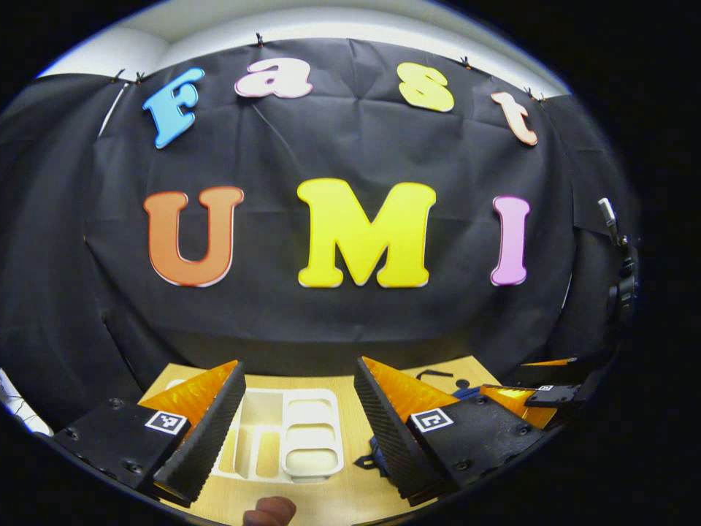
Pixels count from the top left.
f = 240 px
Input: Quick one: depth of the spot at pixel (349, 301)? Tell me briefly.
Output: Seen from the camera, the spot at pixel (349, 301) lies at a depth of 0.661m.
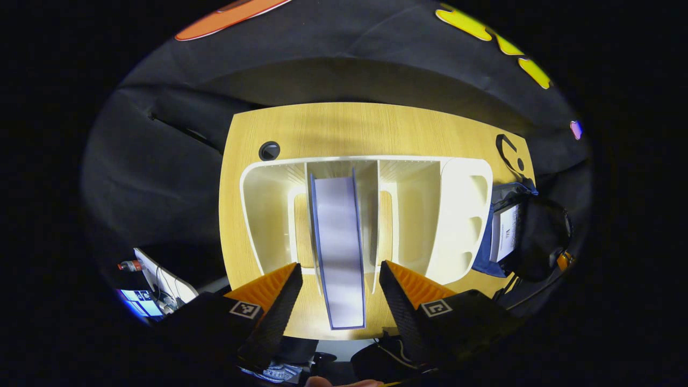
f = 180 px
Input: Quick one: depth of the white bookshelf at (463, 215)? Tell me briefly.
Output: Seen from the camera, the white bookshelf at (463, 215) lies at a depth of 0.205m.
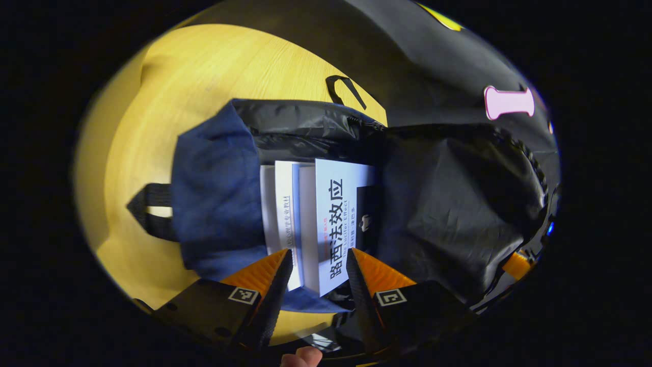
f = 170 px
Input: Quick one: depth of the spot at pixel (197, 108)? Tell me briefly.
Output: Seen from the camera, the spot at pixel (197, 108) lies at a depth of 0.147m.
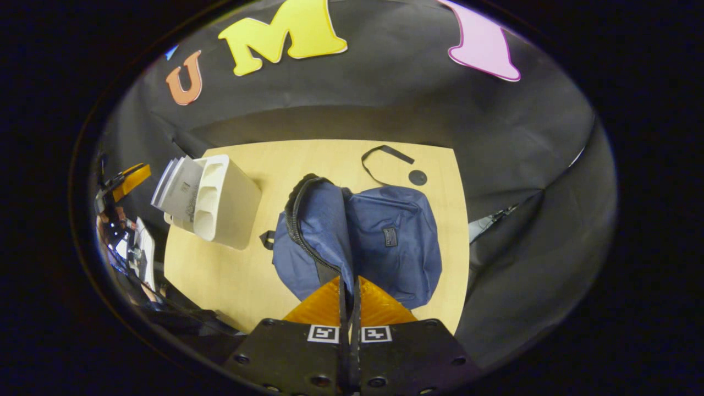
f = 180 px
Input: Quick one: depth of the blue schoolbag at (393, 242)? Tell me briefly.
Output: Seen from the camera, the blue schoolbag at (393, 242) lies at a depth of 0.375m.
